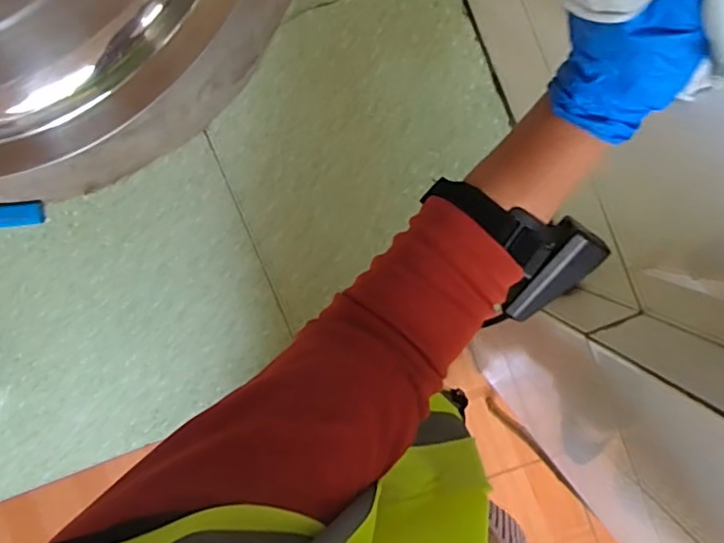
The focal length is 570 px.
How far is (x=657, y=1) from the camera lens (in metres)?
0.263

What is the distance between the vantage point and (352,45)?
593 millimetres

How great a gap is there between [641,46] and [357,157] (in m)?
0.366

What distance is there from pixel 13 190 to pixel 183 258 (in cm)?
20.3

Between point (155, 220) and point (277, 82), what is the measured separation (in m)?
0.201

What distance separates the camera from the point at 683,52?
0.879 feet

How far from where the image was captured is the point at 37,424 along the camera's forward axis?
0.646m

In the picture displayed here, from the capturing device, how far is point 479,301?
1.133ft

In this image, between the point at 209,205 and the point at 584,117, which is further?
the point at 209,205

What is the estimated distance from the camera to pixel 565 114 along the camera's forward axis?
0.318 metres

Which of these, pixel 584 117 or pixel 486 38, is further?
pixel 486 38

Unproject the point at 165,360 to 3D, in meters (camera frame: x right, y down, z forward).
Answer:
(-0.223, 0.100, 0.632)

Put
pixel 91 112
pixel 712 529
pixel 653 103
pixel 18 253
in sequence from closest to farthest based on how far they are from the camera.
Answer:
pixel 653 103, pixel 712 529, pixel 91 112, pixel 18 253

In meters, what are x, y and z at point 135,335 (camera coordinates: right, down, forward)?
(-0.258, 0.073, 0.632)

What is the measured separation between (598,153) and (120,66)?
44.8 centimetres

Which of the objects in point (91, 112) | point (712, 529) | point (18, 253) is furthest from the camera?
point (18, 253)

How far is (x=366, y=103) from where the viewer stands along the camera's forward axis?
0.601m

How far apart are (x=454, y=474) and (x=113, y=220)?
0.448m

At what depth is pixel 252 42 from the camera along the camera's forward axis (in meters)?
0.571

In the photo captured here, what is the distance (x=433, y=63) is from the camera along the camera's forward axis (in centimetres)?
59.8

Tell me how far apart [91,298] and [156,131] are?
0.679ft

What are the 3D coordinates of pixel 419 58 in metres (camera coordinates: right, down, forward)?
(0.058, -0.222, 0.596)
